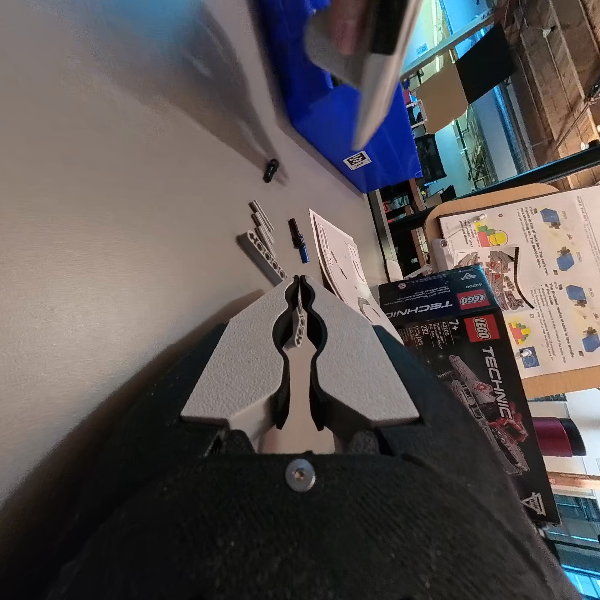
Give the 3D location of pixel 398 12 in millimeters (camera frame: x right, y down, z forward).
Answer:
(48, -140, 122)

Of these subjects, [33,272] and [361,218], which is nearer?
[33,272]

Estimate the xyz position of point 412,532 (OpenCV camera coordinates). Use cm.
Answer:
(1.9, 3.9, 4.3)

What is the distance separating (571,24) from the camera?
12.676ft

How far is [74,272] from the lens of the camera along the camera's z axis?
0.080m

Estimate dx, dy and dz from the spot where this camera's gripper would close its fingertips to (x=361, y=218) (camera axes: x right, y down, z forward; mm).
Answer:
(103, -122, 271)

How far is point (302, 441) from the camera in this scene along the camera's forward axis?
15.5 cm

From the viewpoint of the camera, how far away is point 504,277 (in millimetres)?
412

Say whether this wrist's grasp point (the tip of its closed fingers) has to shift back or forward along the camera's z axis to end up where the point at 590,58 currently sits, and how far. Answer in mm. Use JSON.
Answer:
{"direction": "forward", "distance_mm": 3589}

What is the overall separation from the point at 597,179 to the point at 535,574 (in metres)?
6.632

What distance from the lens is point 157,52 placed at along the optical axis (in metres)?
0.131

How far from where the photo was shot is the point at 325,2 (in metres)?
0.315

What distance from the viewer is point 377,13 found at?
12.6 centimetres

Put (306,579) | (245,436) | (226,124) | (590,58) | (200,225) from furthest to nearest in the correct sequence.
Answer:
(590,58), (226,124), (200,225), (245,436), (306,579)

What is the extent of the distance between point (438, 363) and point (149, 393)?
13.44 inches

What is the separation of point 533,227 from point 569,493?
751.5cm

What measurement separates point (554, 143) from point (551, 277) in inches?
265.45

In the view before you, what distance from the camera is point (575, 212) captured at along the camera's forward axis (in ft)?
1.364

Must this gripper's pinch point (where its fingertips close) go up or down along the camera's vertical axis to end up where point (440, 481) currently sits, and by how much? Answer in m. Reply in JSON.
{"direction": "down", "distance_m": 0.050}

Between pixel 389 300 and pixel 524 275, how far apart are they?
9.29 inches

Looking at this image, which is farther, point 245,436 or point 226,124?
point 226,124

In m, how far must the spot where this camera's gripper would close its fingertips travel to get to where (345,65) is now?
0.135

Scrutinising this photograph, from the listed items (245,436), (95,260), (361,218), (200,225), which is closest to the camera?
(245,436)

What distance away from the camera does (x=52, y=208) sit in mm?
79

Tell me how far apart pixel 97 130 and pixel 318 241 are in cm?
18.2

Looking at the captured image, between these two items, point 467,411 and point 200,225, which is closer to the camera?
point 467,411

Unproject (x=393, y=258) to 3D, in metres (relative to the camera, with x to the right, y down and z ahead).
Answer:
(0.226, -0.101, 0.607)
